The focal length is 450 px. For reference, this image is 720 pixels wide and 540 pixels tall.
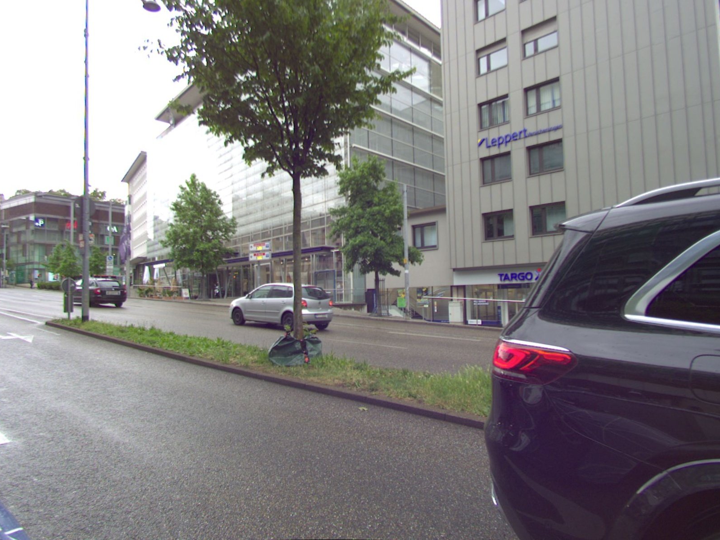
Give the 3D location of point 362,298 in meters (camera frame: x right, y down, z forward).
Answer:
(0.17, 1.96, 31.68)

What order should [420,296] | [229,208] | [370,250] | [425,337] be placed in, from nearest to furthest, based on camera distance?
1. [425,337]
2. [370,250]
3. [420,296]
4. [229,208]

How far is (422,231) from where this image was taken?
29.0m

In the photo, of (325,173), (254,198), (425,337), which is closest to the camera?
(325,173)

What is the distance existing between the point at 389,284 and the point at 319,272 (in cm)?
796

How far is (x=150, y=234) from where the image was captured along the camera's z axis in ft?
211

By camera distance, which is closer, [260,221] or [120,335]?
[120,335]

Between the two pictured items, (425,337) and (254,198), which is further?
(254,198)

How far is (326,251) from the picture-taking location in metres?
33.3

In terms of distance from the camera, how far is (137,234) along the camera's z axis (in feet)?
242

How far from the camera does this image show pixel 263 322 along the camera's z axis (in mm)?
13985

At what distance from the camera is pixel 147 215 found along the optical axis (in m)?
64.2

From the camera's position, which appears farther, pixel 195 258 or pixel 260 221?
pixel 260 221

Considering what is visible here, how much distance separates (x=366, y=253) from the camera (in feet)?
66.3

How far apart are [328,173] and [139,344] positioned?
535 centimetres

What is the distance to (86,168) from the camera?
40.9 ft

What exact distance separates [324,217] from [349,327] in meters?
20.7

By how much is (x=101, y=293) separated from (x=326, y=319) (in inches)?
563

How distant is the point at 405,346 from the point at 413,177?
101 ft

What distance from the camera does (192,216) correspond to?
3166 centimetres

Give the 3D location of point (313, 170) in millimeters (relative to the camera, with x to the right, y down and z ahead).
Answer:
(-745, -1548, 7141)

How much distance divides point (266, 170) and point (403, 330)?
9082mm

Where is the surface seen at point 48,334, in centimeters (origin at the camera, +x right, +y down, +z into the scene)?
(-805, 162, 1117)
